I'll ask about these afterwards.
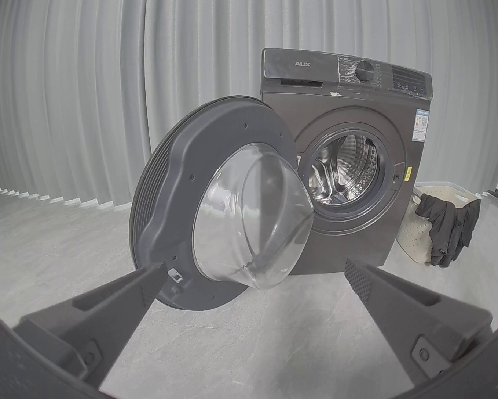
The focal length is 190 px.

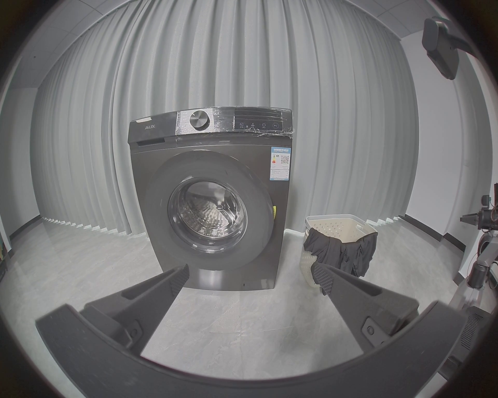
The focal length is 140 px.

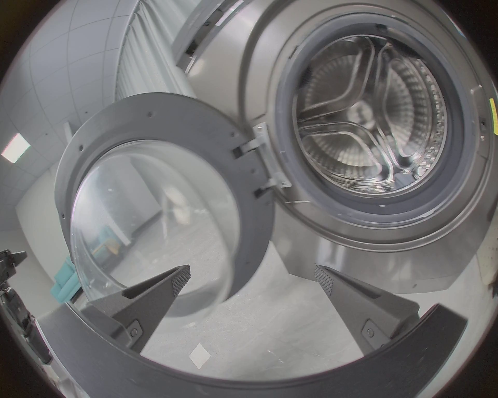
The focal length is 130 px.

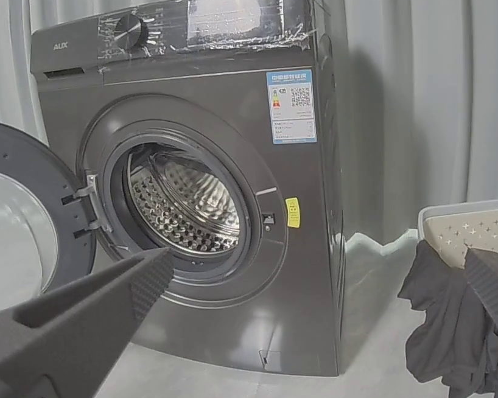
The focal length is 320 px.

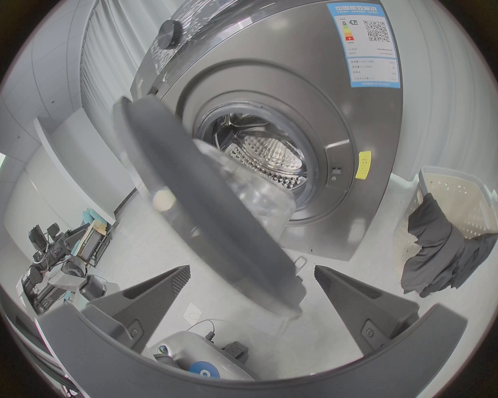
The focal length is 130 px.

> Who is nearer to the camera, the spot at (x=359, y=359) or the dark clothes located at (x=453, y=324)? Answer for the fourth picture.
dark clothes located at (x=453, y=324)
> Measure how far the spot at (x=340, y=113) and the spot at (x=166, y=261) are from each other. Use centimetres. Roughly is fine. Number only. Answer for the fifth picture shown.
120
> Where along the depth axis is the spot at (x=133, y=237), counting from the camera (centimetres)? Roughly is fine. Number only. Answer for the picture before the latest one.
71
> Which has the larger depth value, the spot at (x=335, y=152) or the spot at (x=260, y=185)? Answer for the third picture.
spot at (x=335, y=152)
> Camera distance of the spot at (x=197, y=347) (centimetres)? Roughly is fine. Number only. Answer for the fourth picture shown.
81
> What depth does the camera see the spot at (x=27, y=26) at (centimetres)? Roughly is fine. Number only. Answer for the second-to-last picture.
111
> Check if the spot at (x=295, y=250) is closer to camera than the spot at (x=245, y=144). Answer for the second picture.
No.
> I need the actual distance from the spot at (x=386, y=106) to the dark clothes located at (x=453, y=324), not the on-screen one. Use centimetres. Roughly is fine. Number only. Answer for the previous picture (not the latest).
64
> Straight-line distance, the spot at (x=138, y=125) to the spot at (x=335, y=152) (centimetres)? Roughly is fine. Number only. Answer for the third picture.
53
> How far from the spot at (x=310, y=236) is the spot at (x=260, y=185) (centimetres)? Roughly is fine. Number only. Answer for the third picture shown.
18
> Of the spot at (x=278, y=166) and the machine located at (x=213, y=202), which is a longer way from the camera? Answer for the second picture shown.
machine located at (x=213, y=202)
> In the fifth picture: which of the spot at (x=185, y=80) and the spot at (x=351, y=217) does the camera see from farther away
spot at (x=351, y=217)
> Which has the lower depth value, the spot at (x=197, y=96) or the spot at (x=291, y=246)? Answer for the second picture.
spot at (x=197, y=96)
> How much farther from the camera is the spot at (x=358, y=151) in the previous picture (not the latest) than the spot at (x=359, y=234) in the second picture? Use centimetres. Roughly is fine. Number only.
34
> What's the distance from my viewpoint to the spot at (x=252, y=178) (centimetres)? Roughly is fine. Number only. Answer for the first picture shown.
30
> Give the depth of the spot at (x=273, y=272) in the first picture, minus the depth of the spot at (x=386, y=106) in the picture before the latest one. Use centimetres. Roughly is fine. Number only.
-53
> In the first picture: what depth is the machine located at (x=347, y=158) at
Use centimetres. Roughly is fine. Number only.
82
